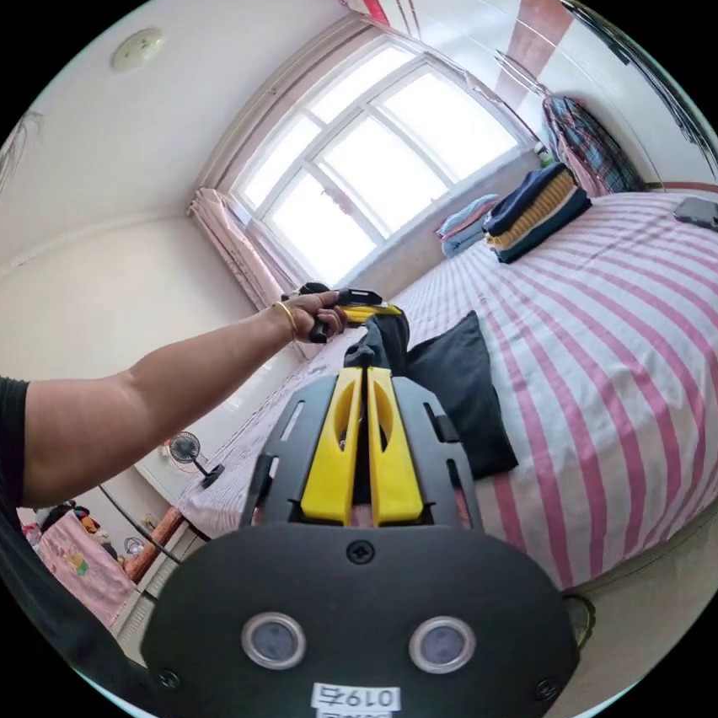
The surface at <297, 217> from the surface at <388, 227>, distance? 1.5 meters
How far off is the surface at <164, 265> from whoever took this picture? 2.8 meters
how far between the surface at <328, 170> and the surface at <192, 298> 2.8 meters
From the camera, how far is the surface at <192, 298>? 3.0 meters
